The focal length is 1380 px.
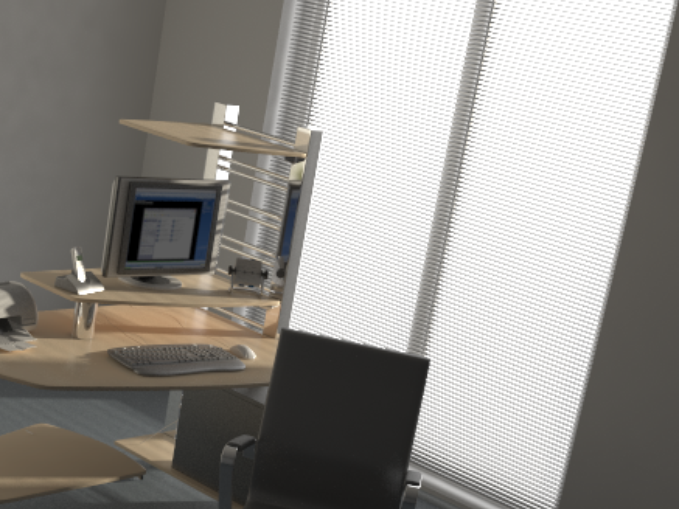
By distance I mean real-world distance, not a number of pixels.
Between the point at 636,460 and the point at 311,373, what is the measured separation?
1.66 meters

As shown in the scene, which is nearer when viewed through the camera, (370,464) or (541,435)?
(370,464)

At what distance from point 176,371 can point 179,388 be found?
0.40 ft

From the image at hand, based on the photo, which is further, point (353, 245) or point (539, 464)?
point (353, 245)

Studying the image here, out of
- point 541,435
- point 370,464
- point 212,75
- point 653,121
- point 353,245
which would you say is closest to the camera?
point 370,464

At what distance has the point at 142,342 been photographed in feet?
16.6

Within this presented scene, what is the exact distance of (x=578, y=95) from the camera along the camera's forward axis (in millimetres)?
5680

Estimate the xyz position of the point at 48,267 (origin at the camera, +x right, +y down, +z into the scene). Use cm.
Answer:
(-144, 7, 691)

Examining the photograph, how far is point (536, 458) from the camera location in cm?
587

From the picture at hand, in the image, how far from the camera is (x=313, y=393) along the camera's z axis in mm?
4332

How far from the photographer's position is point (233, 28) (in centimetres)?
671

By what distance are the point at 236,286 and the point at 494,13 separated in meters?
1.58

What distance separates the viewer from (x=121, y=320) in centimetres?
529

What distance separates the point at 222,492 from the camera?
4.03 m

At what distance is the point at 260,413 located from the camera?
5160mm

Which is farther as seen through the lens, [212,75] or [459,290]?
[212,75]

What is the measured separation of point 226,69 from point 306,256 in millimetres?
1008

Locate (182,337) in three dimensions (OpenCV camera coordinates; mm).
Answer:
(-592, 315, 5207)

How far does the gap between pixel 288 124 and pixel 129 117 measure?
3.03ft

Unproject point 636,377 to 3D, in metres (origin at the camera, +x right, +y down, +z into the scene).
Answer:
(1.16, 0.48, 5.33)

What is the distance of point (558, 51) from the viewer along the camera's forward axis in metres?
5.60

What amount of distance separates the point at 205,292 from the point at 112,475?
0.80 metres

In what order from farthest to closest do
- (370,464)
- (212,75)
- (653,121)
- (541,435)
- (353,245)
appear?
(212,75)
(353,245)
(541,435)
(653,121)
(370,464)
